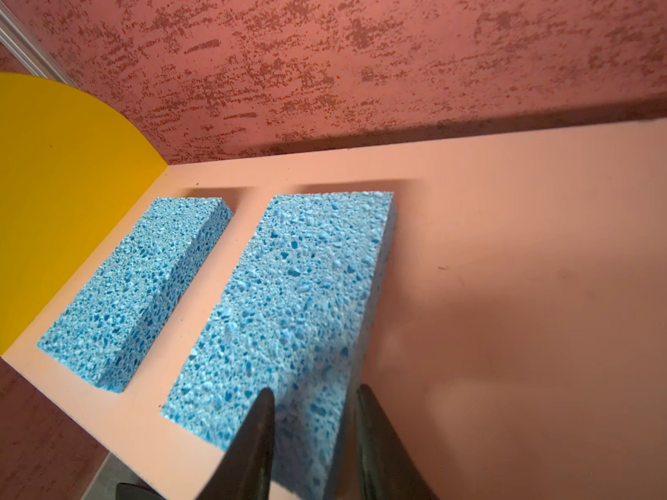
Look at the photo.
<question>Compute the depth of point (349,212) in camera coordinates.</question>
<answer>Point (349,212) has a depth from the camera of 5.7 in.</answer>
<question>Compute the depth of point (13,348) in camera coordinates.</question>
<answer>Point (13,348) has a depth from the camera of 7.4 in.</answer>
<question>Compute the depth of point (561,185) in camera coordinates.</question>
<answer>Point (561,185) has a depth from the camera of 5.3 in.</answer>
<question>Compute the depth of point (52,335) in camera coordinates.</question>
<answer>Point (52,335) has a depth from the camera of 6.3 in.</answer>
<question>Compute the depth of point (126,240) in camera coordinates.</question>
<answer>Point (126,240) has a depth from the camera of 7.7 in.</answer>
